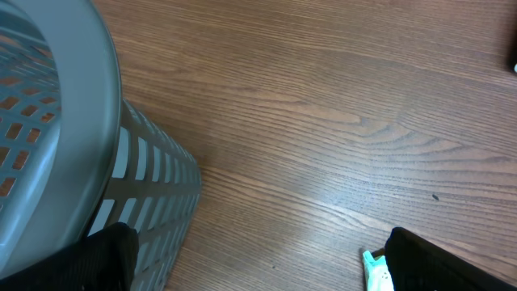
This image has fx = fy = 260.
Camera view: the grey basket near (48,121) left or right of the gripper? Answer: left
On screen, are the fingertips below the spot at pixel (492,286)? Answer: no
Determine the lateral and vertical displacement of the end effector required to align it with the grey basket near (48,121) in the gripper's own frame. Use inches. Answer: left by 10.0 inches, down by 1.5 inches
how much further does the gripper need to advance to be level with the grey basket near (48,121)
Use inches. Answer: about 8.7 inches
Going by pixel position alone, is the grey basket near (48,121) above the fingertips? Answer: yes
